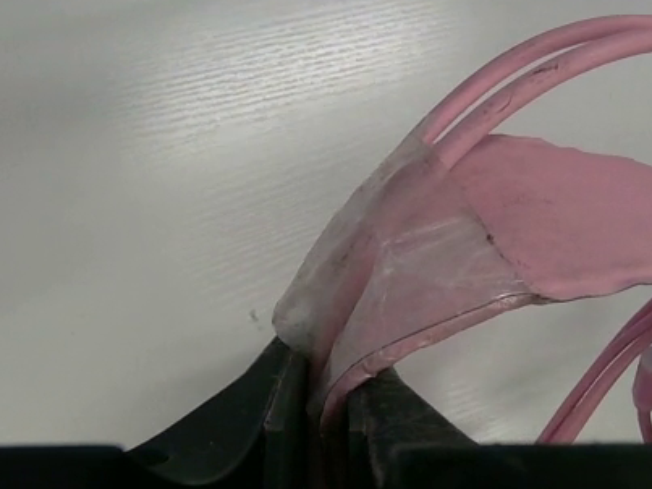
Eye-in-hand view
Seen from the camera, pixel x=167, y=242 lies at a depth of 303 millimetres.
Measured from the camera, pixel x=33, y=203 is 289 millimetres away.
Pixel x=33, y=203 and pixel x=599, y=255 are 256 millimetres apart.
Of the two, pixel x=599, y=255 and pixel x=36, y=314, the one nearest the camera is pixel x=599, y=255.
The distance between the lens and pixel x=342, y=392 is 104 millimetres.
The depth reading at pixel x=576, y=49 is 124 millimetres.
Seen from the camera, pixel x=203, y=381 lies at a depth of 304 millimetres.
